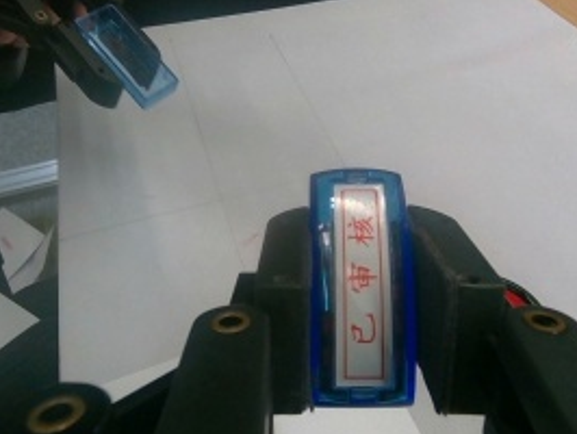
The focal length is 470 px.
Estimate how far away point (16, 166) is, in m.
1.306
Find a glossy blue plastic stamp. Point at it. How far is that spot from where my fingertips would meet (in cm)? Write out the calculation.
Where the fingertips would meet: pixel (353, 248), depth ≈ 11.2 cm
Glossy blue plastic stamp: pixel (363, 304), depth ≈ 8.5 cm
Ahead = object depth - fingertip depth = 8.5 - 11.2 = -2.7 cm
Right of the fingertips ≈ 0.0 cm
Down from the fingertips ≈ 0.9 cm
Distance = sqrt(ahead^2 + right^2 + down^2) = sqrt((-2.7)^2 + 0.0^2 + 0.9^2) = 2.8 cm
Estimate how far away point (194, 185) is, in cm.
33.4
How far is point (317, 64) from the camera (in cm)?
42.9
